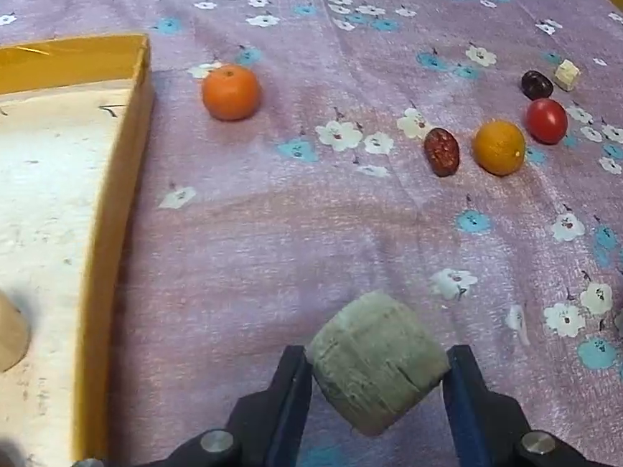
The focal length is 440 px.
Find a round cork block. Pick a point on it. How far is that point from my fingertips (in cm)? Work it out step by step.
Where the fingertips would meet: pixel (373, 358), depth: about 13.1 cm
Round cork block: pixel (375, 362), depth: about 10.1 cm
Forward = object depth - fingertip depth = 10.1 - 13.1 = -3.0 cm
Right of the fingertips: about 0.1 cm
Down from the fingertips: about -0.7 cm
Total distance = sqrt(forward^2 + right^2 + down^2) = sqrt((-3.0)^2 + 0.1^2 + (-0.7)^2) = 3.1 cm
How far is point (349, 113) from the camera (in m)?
0.259
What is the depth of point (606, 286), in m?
0.220
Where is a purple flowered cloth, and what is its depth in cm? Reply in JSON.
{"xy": [268, 219], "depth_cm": 20.8}
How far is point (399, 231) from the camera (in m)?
0.219
